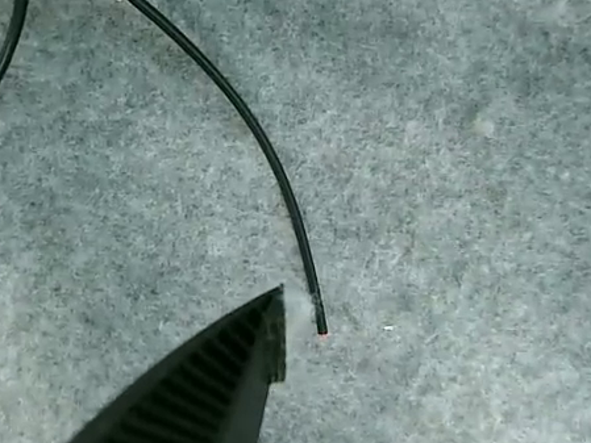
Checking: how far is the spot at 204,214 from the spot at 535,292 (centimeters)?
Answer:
11.1 centimeters
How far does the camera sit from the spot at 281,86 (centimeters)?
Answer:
Estimated at 19.1 centimeters.
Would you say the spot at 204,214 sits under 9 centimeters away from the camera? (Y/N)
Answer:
N
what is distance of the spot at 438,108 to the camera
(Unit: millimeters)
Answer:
Close to 186 millimeters.
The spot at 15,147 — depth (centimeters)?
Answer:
The depth is 20.6 centimeters.
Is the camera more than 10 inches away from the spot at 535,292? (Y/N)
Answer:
N
